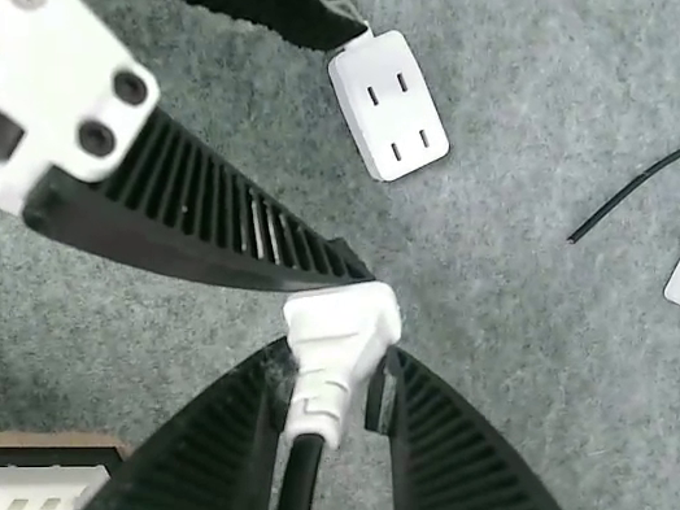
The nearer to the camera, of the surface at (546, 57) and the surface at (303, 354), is the surface at (303, 354).
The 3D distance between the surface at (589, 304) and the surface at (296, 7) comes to 183 mm.
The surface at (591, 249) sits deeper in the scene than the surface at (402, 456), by 149 mm.
